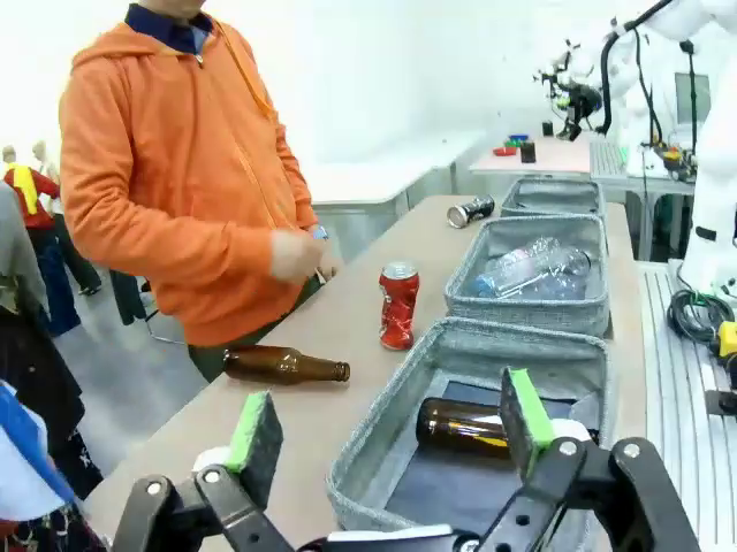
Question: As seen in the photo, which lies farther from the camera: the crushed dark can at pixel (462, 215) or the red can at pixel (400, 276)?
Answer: crushed dark can

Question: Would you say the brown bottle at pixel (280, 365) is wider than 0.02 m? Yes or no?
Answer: Yes

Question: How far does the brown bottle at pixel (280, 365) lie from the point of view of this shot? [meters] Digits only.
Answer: 0.561

